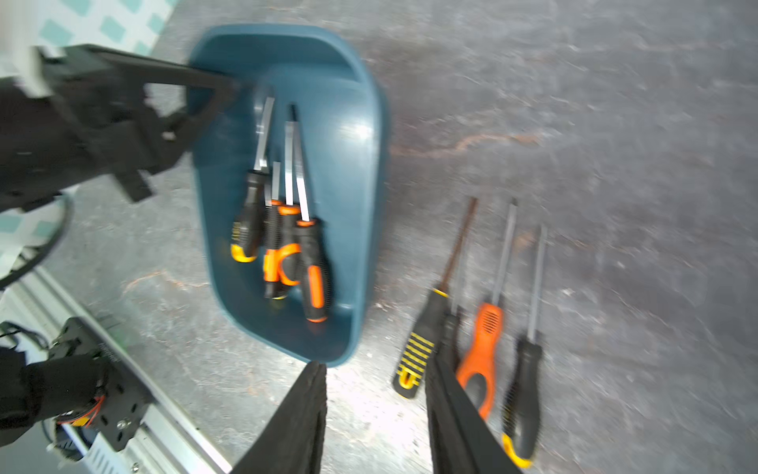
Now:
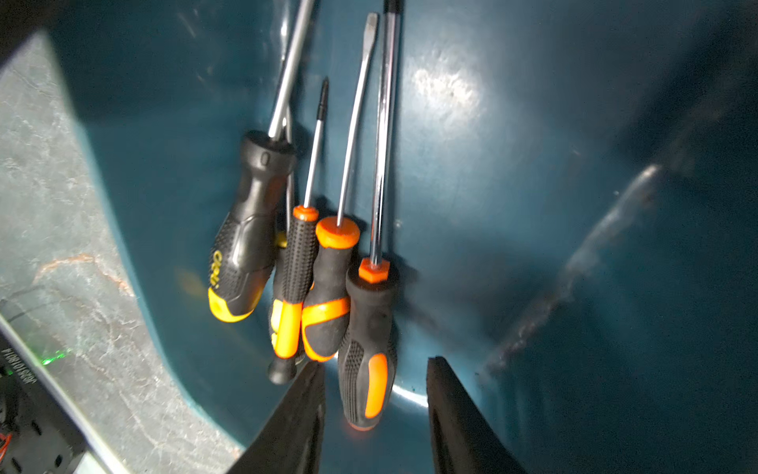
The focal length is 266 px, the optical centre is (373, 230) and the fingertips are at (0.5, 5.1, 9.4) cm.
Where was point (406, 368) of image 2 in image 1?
[338, 287]
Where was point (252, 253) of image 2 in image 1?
[252, 221]
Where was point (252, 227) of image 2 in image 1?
[252, 209]
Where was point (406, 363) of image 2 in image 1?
[337, 283]
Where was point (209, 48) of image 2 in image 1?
[229, 141]
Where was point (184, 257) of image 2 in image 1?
[222, 228]
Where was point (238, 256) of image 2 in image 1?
[246, 223]
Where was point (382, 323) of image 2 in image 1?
[313, 246]
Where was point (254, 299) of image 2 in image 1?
[255, 249]
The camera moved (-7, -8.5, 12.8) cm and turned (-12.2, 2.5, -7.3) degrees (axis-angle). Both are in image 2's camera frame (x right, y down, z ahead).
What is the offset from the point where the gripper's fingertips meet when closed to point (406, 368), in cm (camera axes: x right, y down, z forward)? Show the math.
Same point in image 1: (338, 287)
Lens distortion: small
Without the rotation = (338, 287) rotated by (12.2, -2.5, 7.3) degrees = (324, 224)
Disparity in y = 224 − 368 = -144 px
Pixels from centre = 224 − 230 = -6 px
Depth = (focal length × move down − pixels from centre × move ahead) ÷ disparity = (266 × (-8.5) − (-6) × 12.8) ÷ (-144) = (-2261 − (-76.8)) ÷ (-144) = -2184.2 ÷ (-144) = 15.2 cm
Right of the camera ≈ 1.9 cm
Down from the camera ≈ 7.4 cm
Offset = (right, down, depth) − fingertips = (1.9, 7.4, 15.2) − (0.5, 5.1, 9.4) = (1.4, 2.3, 5.8) cm
Would the fingertips close on that exact spot? no
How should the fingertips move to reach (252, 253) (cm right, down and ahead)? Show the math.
Same point in image 1: (252, 221)
Lens distortion: small
Without the rotation = (252, 221) rotated by (12.2, -2.5, 7.3) degrees = (239, 145)
Disparity in y = 145 − 253 = -108 px
Pixels from centre = 145 − 230 = -85 px
Depth = (focal length × move down − pixels from centre × move ahead) ÷ disparity = (266 × (-8.5) − (-85) × 12.8) ÷ (-108) = (-2261 − (-1088)) ÷ (-108) = -1173 ÷ (-108) = 10.9 cm
Right of the camera = (x − centre x) × depth ÷ focal length = (252 − 373) × 10.9 ÷ 266 = -5.0 cm
Down from the camera = (y − centre y) × depth ÷ focal length = (253 − 230) × 10.9 ÷ 266 = 0.9 cm
Offset = (right, down, depth) − fingertips = (-5.0, 0.9, 10.9) − (0.5, 5.1, 9.4) = (-5.5, -4.2, 1.5) cm
Would the fingertips close on that exact spot? no
